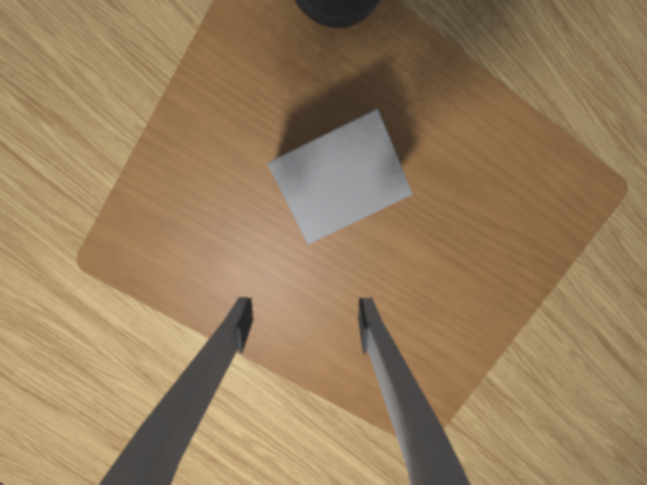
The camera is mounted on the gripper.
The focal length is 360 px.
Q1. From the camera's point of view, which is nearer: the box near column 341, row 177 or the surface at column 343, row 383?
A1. the box near column 341, row 177

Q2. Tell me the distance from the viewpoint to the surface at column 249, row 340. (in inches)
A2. approximately 15.5 in

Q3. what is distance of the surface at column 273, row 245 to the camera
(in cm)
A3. approximately 37.2 cm

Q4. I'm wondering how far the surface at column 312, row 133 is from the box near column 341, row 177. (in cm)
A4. approximately 9.6 cm

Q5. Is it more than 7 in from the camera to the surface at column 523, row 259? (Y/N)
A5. Y

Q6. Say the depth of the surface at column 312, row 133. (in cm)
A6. approximately 35.1 cm

